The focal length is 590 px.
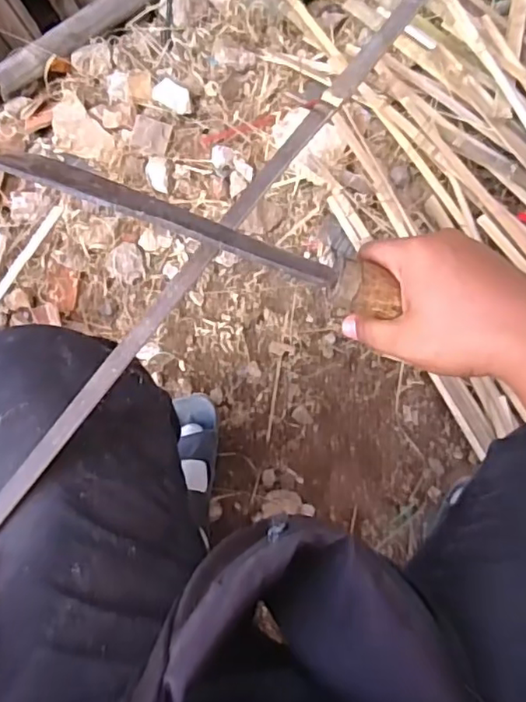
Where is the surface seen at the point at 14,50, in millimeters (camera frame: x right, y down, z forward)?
(-363, -440, 841)

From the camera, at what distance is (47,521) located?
1.208ft

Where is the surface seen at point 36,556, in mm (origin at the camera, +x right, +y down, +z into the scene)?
(-132, 119, 365)

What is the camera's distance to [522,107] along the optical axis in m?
0.76

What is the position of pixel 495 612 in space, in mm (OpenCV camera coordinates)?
(138, 154, 360)

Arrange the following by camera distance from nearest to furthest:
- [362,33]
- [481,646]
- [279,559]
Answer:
[279,559], [481,646], [362,33]

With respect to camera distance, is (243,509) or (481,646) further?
(243,509)

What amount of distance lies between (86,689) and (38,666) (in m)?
0.03

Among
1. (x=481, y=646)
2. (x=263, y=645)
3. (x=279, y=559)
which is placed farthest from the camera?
(x=263, y=645)

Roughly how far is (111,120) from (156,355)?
345 mm

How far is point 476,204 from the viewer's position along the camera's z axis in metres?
0.77

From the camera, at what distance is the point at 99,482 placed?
0.39 metres

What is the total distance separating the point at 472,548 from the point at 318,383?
424 mm

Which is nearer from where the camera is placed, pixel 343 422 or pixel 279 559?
pixel 279 559

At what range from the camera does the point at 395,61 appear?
83.8 centimetres

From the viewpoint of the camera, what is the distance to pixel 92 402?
364 mm

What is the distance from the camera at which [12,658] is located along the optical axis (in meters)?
0.36

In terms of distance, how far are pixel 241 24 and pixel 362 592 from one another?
86.5 cm

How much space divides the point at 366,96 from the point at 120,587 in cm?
72.6

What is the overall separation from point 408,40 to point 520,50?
0.539 ft

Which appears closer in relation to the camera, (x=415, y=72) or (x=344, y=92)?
(x=344, y=92)

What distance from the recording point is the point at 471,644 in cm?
36.0

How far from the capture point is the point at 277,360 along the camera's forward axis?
2.656 ft
